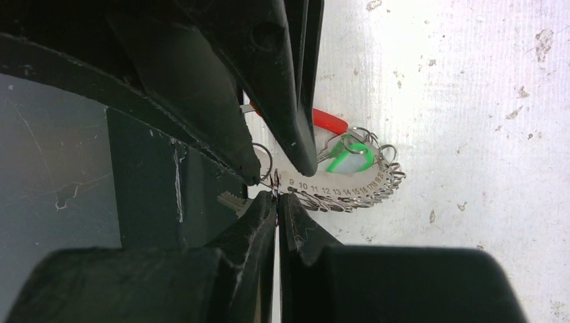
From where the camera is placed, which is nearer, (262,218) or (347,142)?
(262,218)

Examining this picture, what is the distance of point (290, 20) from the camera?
10.4 centimetres

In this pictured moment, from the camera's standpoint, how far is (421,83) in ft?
0.737

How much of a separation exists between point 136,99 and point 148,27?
0.028m

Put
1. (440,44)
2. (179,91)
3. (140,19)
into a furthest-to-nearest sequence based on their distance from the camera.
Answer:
1. (440,44)
2. (179,91)
3. (140,19)

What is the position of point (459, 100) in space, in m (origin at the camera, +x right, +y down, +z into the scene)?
(0.135, -0.046, 0.221)

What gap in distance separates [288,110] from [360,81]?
157 mm

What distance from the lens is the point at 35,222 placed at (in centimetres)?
31.3

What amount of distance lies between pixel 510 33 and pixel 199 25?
24.2cm

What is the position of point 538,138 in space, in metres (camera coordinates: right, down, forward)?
(0.191, -0.017, 0.215)

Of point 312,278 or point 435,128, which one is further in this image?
point 435,128

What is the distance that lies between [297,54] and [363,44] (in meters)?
0.145

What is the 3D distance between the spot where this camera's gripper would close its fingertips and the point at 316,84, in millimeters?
124

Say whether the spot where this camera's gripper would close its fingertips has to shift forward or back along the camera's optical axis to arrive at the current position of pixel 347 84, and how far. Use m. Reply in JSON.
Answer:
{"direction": "forward", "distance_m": 0.086}

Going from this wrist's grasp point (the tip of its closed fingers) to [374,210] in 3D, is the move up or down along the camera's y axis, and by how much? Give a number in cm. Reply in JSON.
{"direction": "down", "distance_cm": 2.3}

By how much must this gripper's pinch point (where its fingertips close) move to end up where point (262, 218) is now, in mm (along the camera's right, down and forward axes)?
(-4, 2, -47)

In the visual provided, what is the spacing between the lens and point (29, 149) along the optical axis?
0.985 feet

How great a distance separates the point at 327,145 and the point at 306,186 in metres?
0.088

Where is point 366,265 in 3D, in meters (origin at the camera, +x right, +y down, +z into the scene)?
(0.009, 0.012, 0.033)

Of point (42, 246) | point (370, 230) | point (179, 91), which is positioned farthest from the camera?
point (42, 246)

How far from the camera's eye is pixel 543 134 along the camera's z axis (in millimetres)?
214

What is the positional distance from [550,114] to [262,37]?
247 mm

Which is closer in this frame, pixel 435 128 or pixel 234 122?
pixel 234 122

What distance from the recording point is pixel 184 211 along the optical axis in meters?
0.278

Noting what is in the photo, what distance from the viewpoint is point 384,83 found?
0.230 metres

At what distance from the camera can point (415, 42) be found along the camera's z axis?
22.1 centimetres

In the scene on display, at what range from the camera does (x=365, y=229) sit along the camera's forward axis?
249 millimetres
